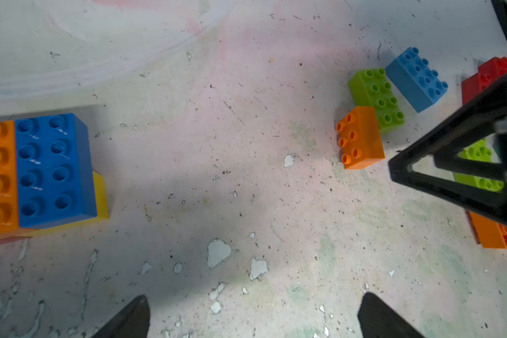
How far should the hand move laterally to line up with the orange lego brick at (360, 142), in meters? right: 0.093m
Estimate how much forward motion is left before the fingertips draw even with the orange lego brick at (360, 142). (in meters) 0.120m
